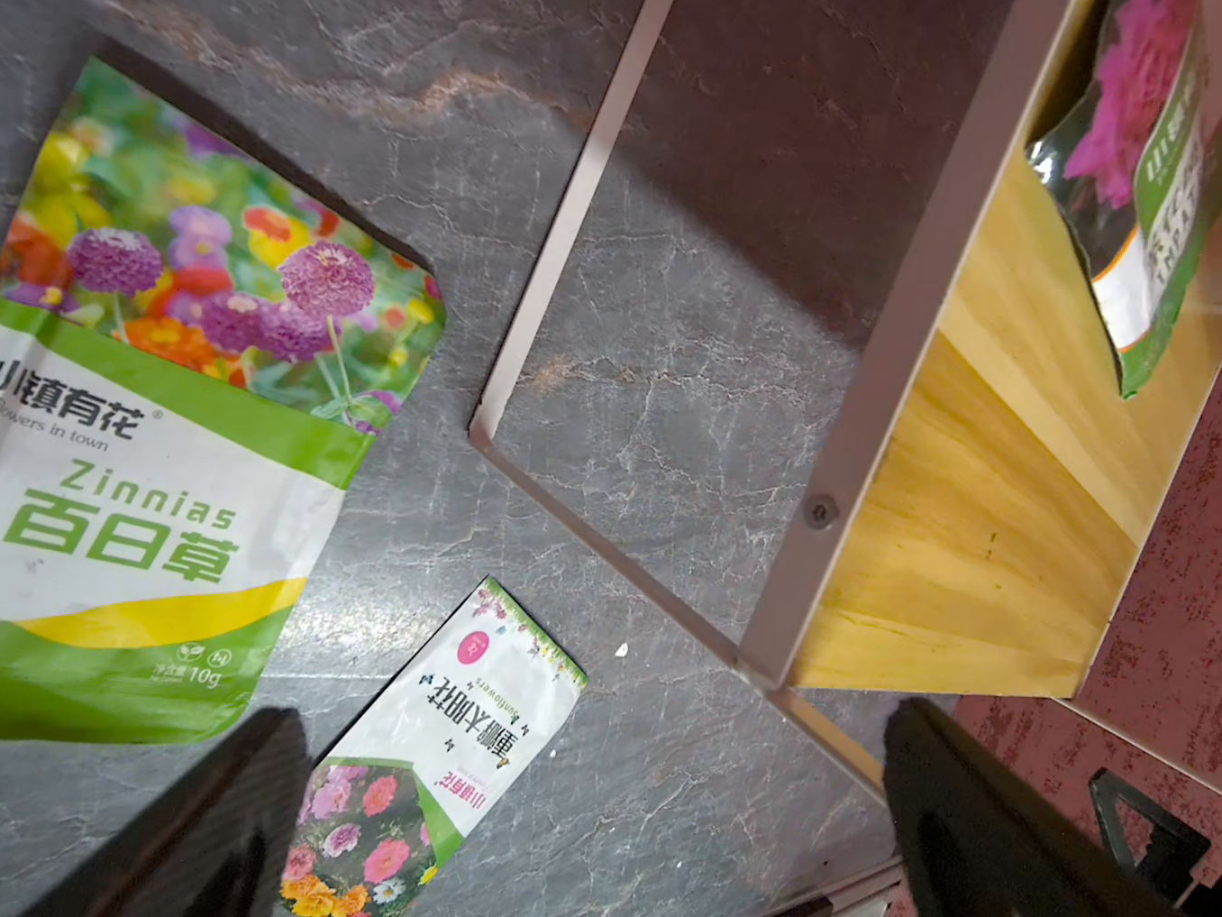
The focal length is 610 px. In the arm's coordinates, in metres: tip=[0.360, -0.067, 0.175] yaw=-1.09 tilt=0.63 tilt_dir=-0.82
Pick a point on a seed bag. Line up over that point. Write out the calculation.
Seed bag: at (55, 582)
Going straight down, the gripper lands at: (342, 424)
Gap right in the picture ≈ -0.085 m
Gap up in the picture ≈ -0.029 m
Picture right, in the arm's axes = (cos(yaw), sin(yaw)) = (cos(-1.09), sin(-1.09)) = (0.462, -0.887)
Picture up, in the arm's axes = (-sin(yaw), cos(yaw)) = (0.887, 0.462)
Move = gap right × picture right + gap up × picture up = -0.085 × (0.462, -0.887) + (-0.029) × (0.887, 0.462) = (-0.065, 0.062) m
New position = tip + move = (0.360, -0.067) + (-0.065, 0.062) = (0.295, -0.005) m
Length of the move = √((-0.065)² + 0.062²) = 0.090 m
Already lined up (within 0.02 m)? 0.090 ≥ 0.02, so no
